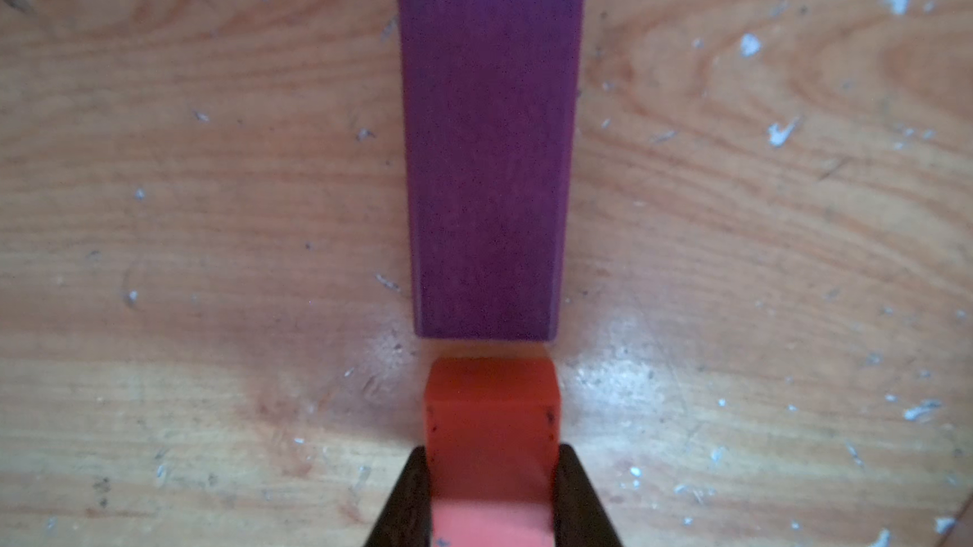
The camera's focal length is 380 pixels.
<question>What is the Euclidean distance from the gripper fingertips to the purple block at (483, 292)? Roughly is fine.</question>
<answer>I estimate 5 cm.</answer>
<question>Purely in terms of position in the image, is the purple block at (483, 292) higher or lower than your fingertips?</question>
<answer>In the image, the purple block at (483, 292) appears higher than the fingertips.</answer>
